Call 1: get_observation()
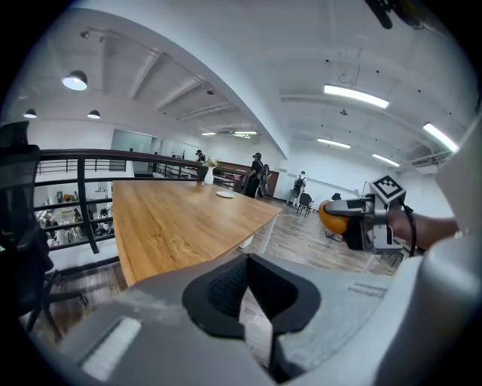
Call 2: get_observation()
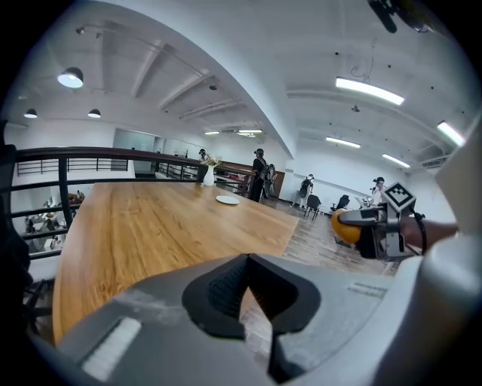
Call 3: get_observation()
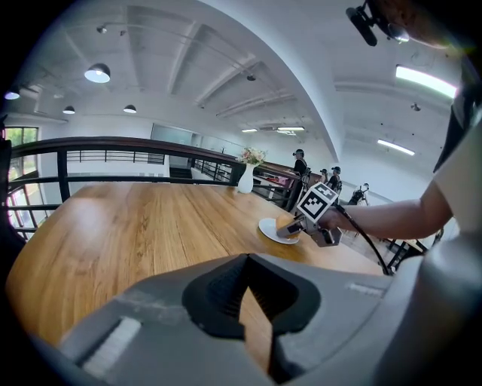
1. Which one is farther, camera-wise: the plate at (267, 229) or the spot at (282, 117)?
My answer is the spot at (282, 117).
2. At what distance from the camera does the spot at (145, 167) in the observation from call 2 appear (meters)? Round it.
Close to 4.7m.
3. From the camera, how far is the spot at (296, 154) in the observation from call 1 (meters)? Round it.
Close to 4.9m.
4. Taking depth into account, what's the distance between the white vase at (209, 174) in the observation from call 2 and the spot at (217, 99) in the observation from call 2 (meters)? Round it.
I'd say 4.3m.
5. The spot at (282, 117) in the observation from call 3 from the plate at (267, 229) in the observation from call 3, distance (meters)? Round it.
Around 5.4m, point to point.
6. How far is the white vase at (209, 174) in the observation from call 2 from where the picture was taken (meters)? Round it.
The white vase at (209, 174) in the observation from call 2 sits about 1.1m away.
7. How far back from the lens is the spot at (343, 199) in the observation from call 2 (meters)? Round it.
That's 4.0m.
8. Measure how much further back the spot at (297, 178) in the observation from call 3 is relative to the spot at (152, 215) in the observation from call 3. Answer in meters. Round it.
Roughly 1.5m.
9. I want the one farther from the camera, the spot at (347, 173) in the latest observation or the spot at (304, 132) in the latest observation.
The spot at (304, 132) in the latest observation is more distant.
